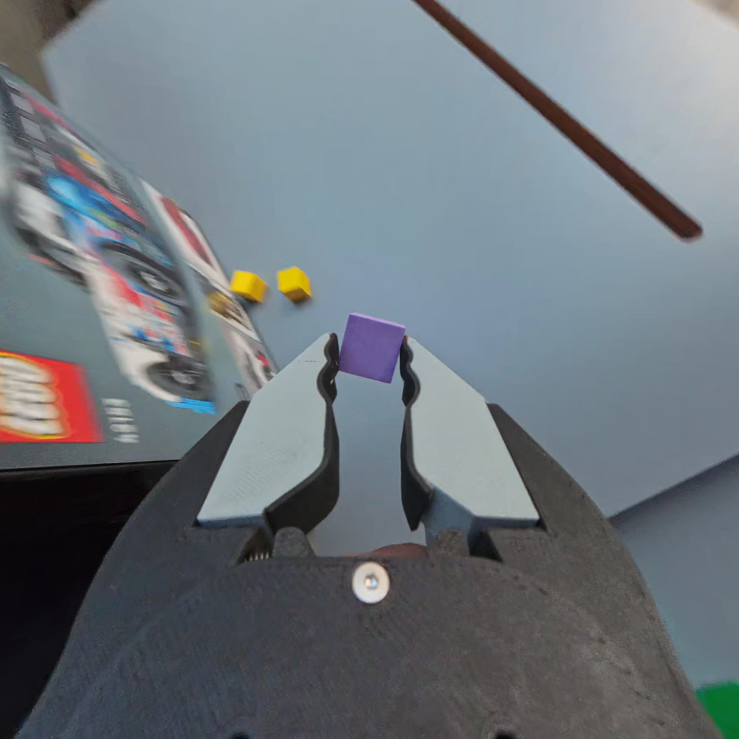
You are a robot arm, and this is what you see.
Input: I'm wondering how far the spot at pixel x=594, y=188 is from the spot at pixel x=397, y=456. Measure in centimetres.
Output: roughly 32.7 cm
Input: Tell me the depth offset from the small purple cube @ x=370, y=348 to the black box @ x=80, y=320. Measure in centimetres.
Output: roughly 2.1 cm
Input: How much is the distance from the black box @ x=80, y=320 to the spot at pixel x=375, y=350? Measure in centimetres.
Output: roughly 14.8 cm
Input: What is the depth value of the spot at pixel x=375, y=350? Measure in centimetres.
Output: roughly 13.3 cm
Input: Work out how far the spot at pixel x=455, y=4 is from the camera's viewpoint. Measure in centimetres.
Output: roughly 39.7 cm
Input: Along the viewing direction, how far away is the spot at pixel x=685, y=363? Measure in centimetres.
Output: roughly 25.7 cm
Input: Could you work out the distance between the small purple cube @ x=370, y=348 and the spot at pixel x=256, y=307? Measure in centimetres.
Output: roughly 29.7 cm
